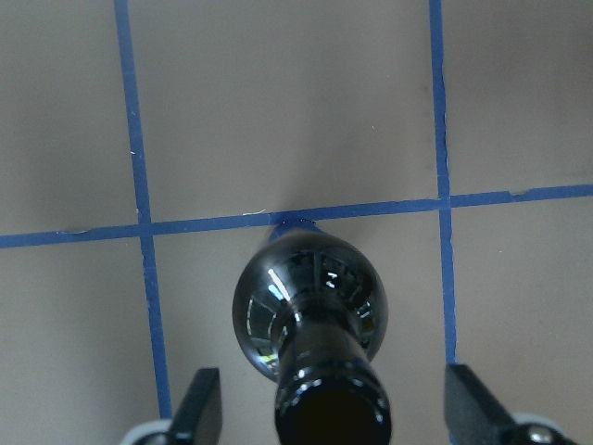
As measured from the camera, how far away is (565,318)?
14.27 inches

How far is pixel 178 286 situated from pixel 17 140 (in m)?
0.17

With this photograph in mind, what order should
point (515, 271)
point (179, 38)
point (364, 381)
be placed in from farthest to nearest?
point (515, 271) → point (179, 38) → point (364, 381)

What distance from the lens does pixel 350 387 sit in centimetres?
10.9

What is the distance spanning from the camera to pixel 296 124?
339 mm

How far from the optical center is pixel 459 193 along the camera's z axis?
34.9 cm

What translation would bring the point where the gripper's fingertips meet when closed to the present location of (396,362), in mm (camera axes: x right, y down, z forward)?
(68, 59, 199)

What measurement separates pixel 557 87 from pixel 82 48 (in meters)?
0.38

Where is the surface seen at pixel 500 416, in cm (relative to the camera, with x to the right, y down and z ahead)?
(5.3, 5.3, 11.4)

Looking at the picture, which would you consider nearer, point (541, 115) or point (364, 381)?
point (364, 381)

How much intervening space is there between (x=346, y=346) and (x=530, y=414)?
332 millimetres

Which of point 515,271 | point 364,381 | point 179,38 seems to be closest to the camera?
point 364,381

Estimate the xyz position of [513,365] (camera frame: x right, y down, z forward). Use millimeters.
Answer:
(180, 124, 364)

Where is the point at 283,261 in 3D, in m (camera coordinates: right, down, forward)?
(-0.008, 0.019, 0.190)

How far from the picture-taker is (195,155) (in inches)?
13.30

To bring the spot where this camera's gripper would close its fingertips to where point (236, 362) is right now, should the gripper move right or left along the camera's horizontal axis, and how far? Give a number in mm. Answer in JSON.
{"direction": "left", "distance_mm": 65}

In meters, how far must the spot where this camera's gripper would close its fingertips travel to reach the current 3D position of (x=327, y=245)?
0.06

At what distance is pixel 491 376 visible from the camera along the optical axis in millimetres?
364

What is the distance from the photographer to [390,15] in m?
0.33

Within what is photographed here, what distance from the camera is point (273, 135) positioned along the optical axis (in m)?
0.34

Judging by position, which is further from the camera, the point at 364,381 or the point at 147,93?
the point at 147,93

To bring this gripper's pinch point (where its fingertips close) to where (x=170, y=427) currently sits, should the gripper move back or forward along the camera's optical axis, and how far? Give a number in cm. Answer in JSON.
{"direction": "back", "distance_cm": 4.7}

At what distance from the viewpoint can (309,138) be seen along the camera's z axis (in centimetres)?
34.0

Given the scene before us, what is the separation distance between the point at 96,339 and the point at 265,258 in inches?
8.92

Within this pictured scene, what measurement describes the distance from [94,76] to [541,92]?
0.35 metres

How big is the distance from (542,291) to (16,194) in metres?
0.43
